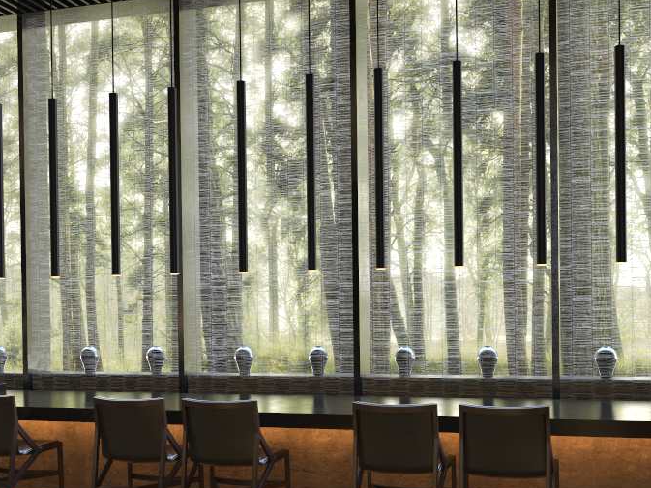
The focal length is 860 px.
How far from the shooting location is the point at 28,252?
7.55 m

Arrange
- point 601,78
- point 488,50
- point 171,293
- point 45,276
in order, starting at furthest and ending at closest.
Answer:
point 171,293, point 601,78, point 45,276, point 488,50

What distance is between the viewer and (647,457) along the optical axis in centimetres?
485

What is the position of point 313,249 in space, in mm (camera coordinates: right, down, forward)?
(-75, 41, 5534)

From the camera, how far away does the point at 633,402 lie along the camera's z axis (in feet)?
17.9

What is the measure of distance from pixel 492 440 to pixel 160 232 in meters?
18.0

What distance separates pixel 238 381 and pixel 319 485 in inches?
68.6

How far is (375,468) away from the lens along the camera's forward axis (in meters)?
4.57

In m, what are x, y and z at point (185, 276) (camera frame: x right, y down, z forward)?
(-1.16, 0.28, 7.12)

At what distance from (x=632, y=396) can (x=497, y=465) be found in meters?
2.15

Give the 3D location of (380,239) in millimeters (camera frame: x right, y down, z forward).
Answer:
(347, -27, 5407)

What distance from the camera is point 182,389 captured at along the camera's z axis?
7.01 metres

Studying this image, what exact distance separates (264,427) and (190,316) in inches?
74.8

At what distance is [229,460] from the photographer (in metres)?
4.81

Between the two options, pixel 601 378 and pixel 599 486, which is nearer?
pixel 599 486

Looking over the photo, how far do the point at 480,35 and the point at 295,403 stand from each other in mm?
15558

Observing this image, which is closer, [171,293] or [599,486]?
[599,486]

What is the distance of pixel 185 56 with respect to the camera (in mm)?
7267

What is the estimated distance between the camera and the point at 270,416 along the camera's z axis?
5159mm

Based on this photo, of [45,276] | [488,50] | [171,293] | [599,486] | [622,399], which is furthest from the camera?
[171,293]

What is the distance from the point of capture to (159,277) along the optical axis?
7.20 metres

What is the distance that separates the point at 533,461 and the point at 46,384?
185 inches

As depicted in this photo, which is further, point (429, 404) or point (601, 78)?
point (601, 78)
